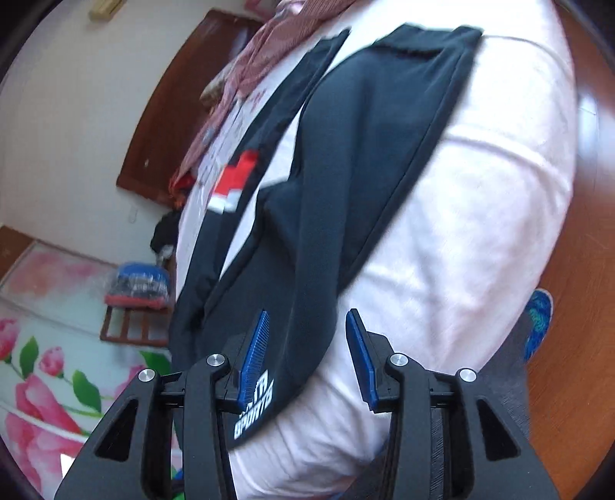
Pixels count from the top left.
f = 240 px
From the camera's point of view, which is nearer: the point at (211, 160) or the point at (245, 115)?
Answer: The point at (245, 115)
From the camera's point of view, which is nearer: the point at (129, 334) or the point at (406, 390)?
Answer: The point at (406, 390)
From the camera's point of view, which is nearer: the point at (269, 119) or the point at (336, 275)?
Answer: The point at (336, 275)
